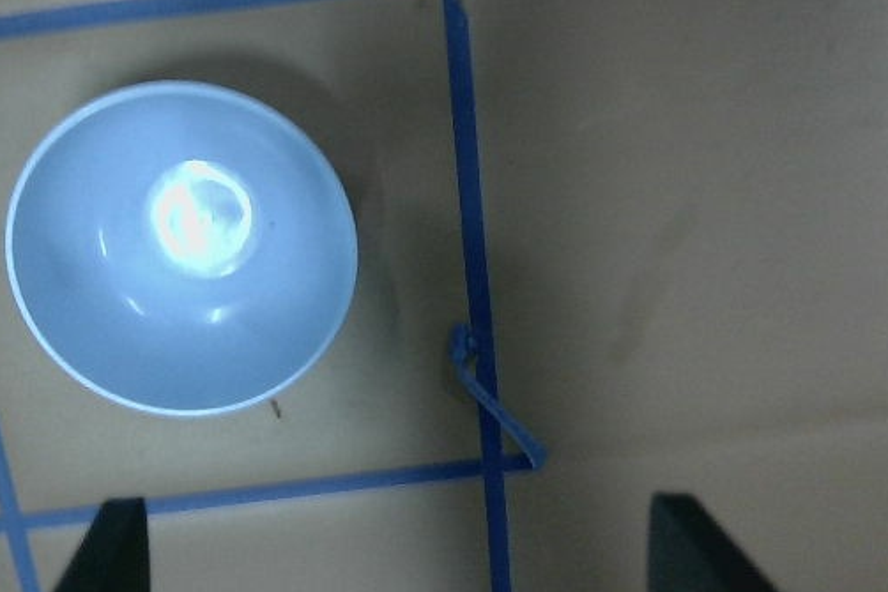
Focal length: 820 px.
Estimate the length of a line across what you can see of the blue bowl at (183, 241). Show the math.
Actual size: about 14.0 cm
Opposite edges: (6, 248), (356, 248)
Apparent size = 356 - 6 = 350 px
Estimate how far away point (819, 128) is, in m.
0.365
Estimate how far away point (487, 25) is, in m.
0.351
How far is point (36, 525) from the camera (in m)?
0.414
